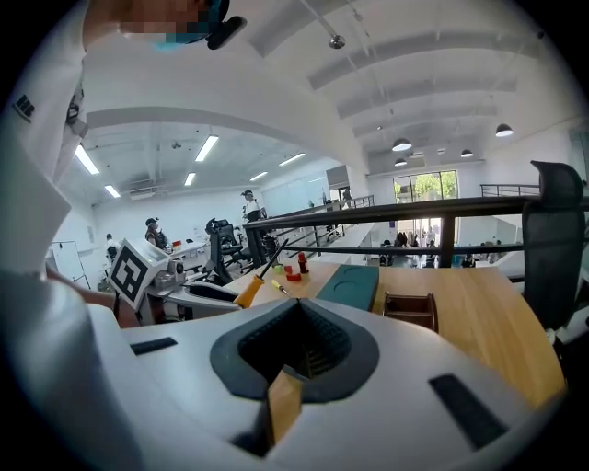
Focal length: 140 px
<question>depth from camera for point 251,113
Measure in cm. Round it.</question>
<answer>133</answer>
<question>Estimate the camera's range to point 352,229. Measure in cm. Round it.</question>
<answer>407</answer>
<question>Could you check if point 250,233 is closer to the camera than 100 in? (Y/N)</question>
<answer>Y</answer>
